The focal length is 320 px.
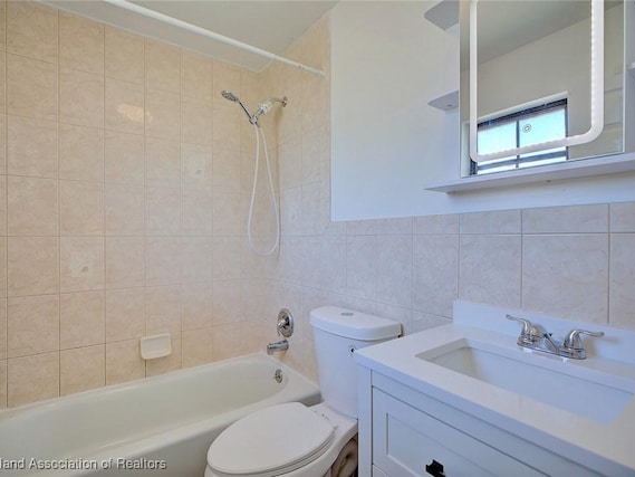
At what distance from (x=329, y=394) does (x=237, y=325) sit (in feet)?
3.22

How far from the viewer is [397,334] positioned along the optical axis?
127 centimetres

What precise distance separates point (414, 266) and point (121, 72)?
189 centimetres

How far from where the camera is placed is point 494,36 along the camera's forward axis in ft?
3.28

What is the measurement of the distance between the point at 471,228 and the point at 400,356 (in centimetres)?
52

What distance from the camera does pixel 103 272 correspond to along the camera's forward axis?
1.74 meters

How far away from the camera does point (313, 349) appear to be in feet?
5.81

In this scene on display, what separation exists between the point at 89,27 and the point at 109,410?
203 centimetres

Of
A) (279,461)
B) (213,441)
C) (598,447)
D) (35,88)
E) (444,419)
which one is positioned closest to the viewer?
(598,447)

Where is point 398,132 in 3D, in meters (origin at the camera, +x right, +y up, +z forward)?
(0.34, 0.44, 1.32)

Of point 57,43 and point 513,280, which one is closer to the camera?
point 513,280

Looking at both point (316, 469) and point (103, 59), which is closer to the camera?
point (316, 469)

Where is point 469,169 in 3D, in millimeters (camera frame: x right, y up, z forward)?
(506, 231, 1051)

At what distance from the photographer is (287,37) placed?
190cm

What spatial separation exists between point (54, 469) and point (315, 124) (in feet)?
6.02

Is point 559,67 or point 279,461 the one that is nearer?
point 559,67

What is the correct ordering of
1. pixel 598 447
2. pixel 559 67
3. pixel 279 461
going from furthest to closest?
1. pixel 279 461
2. pixel 559 67
3. pixel 598 447

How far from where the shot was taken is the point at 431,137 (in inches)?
46.9

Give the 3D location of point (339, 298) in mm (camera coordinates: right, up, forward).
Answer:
(114, -304, 1599)

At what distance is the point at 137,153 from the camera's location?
1.83 m

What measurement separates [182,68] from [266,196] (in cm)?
93

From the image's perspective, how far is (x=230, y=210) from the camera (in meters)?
2.14

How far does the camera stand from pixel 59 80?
163 cm
